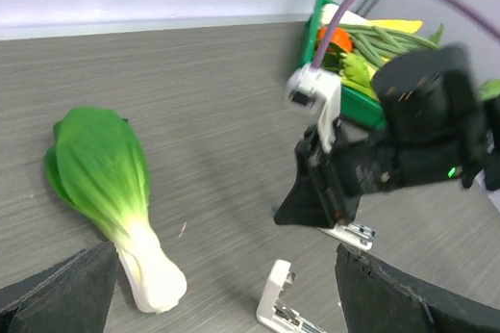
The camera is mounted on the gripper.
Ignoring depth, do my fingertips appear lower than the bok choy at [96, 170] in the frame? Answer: Yes.
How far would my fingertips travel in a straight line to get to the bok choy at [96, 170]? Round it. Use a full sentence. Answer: The bok choy is located 29 cm from the end effector's fingertips.
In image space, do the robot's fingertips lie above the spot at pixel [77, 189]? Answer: No.
